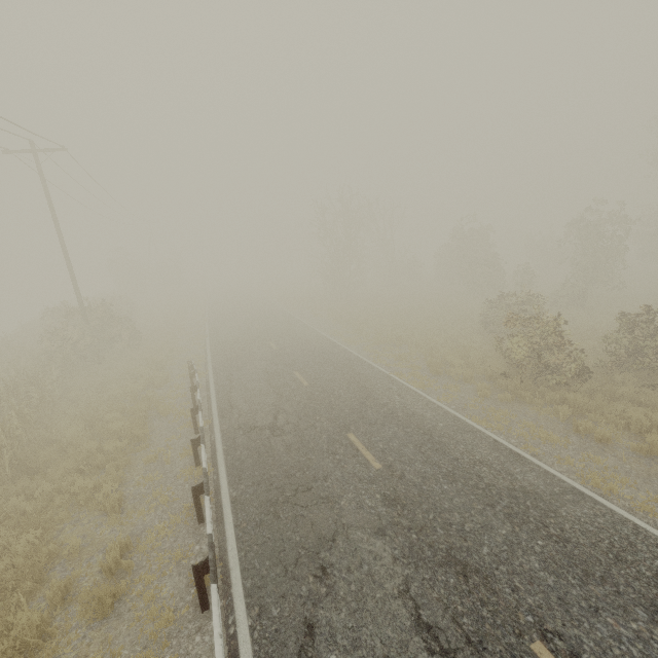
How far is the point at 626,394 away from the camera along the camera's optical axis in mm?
10883

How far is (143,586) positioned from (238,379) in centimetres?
920

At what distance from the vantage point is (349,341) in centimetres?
1989

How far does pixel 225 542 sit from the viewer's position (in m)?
6.58

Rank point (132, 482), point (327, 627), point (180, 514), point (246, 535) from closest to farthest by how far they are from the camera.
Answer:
1. point (327, 627)
2. point (246, 535)
3. point (180, 514)
4. point (132, 482)

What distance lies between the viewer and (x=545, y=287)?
32625 mm

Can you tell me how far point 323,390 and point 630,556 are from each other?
362 inches

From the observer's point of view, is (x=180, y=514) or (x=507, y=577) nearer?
(x=507, y=577)

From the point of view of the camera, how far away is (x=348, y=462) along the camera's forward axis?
27.9 ft

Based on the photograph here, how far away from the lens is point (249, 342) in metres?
20.6

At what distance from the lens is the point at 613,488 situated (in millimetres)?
7215

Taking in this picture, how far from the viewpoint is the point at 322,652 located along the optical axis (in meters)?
4.60

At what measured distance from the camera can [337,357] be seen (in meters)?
16.8

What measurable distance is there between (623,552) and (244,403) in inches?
423

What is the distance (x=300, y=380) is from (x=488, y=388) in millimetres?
7308

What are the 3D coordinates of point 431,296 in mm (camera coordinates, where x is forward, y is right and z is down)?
(31844, 9901, -3135)

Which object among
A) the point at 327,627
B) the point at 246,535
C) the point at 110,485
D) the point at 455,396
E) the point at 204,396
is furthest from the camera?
the point at 204,396

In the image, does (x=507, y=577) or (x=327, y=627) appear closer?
(x=327, y=627)

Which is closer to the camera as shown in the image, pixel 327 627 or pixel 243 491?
pixel 327 627

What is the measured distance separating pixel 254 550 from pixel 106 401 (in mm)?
11559

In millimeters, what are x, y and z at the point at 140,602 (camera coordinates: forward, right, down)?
(5633, -3230, 4691)
